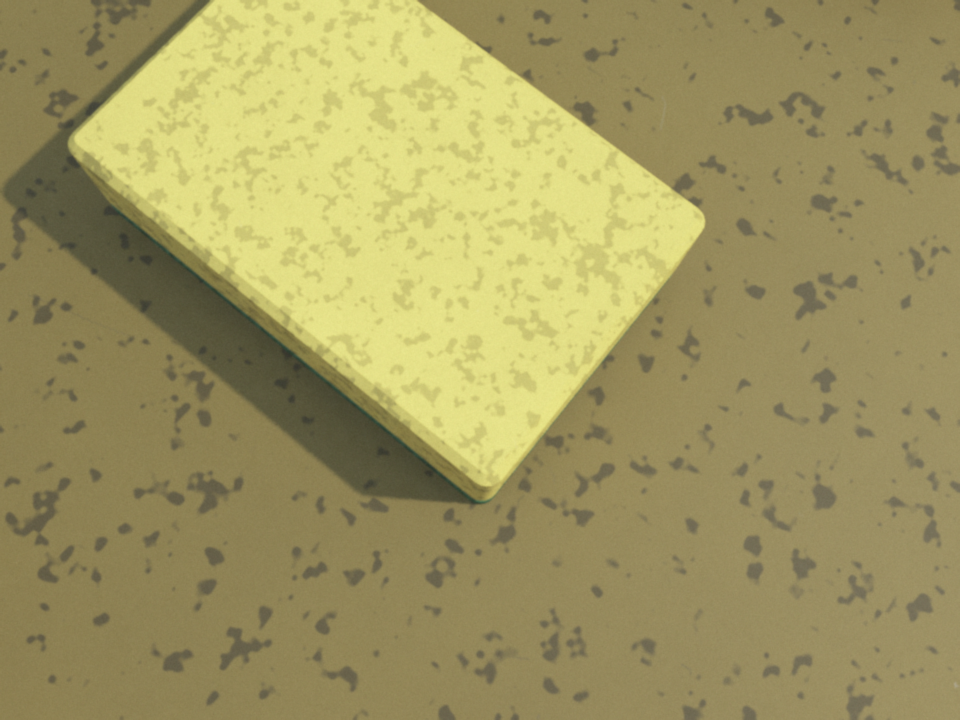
Give the depth of the sponge at <392, 216> relative to the camera. (Unit: meters) -> Around 0.194 m
Checking: how far is the point at <338, 18> from my camera right now in meters? -> Around 0.204 m
Estimate the distance between the camera and the point at <747, 503>. (Unit: meters) -> Around 0.215 m
From this vantage point, how far off is the point at <366, 237> in meters? -> Around 0.192 m
Along the viewing direction, how far away is the point at <565, 44> in meters? -> Around 0.243 m
depth of the point at <252, 203>
(Unit: meters) -> Around 0.193 m
